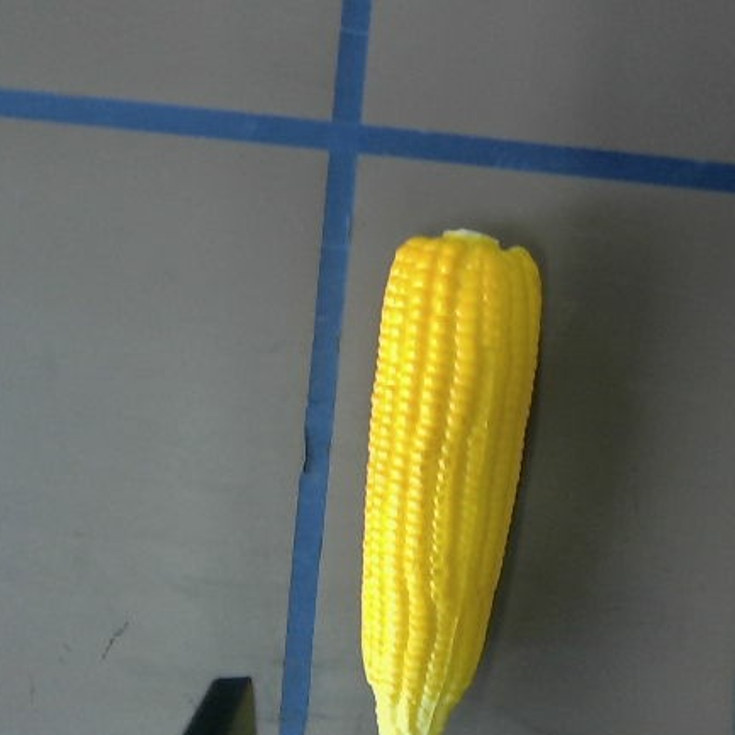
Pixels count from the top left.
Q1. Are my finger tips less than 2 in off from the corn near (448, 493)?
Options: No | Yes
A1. No

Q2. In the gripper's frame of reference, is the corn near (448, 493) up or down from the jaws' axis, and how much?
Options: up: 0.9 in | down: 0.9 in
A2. up: 0.9 in

